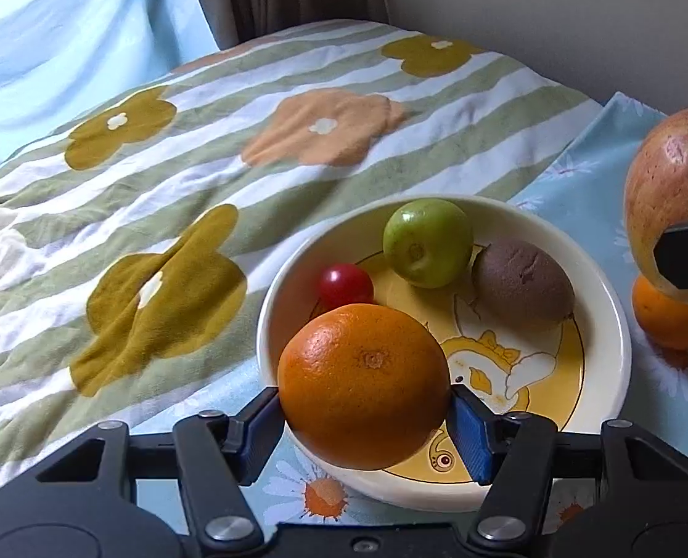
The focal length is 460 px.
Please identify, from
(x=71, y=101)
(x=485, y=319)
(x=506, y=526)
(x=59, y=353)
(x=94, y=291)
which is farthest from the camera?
(x=71, y=101)

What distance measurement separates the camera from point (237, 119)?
2.712 ft

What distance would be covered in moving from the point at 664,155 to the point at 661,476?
9.2cm

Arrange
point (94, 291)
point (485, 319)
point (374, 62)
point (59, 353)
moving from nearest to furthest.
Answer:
point (485, 319) < point (59, 353) < point (94, 291) < point (374, 62)

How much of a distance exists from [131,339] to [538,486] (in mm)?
519

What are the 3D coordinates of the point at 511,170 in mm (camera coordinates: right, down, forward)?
(240, -158, 620)

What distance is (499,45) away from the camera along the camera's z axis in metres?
1.04

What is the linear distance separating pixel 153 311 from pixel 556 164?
1.559 feet

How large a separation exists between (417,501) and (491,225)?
18.4 centimetres

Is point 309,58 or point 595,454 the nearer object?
point 595,454

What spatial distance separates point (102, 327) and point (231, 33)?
1.07m

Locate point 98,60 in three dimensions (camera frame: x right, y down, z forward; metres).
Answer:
(-0.742, -0.658, 1.127)

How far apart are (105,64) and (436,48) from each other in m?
0.96

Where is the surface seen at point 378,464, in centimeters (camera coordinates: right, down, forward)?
(1.0, 5.5, 12.8)

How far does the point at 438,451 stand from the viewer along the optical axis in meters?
0.21

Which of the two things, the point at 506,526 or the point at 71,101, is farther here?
the point at 71,101

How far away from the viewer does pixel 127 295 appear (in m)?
0.56

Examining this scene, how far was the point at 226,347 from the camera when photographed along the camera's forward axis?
19.17 inches

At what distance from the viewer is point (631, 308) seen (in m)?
0.26

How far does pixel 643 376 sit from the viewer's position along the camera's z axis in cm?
22.8

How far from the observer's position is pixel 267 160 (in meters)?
0.72

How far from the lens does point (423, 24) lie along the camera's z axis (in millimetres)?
1215

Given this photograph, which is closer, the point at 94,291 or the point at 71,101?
the point at 94,291
